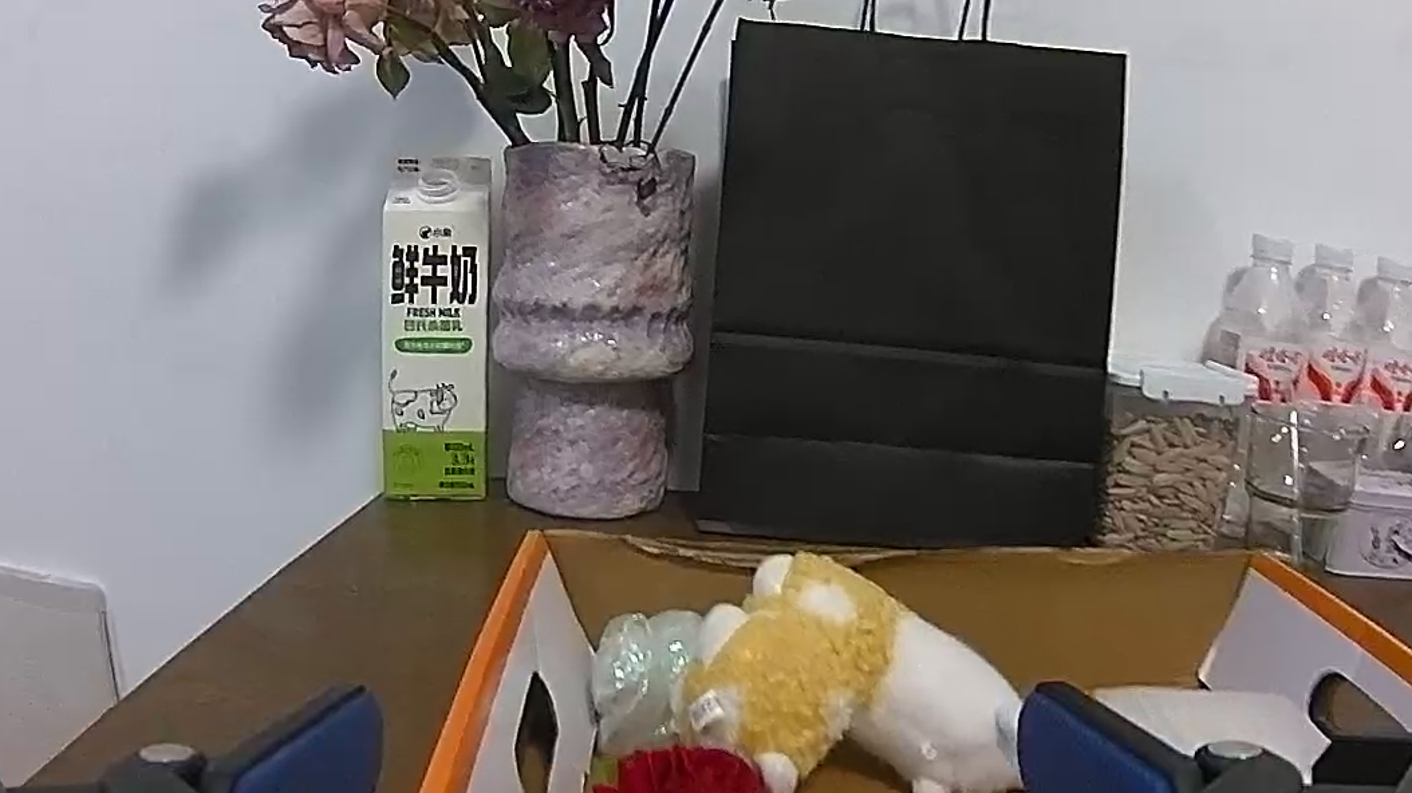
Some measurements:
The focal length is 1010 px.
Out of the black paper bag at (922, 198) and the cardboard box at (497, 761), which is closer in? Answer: the cardboard box
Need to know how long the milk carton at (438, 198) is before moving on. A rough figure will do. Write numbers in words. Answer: twenty-three centimetres
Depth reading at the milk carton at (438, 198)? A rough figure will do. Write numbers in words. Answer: sixty-four centimetres
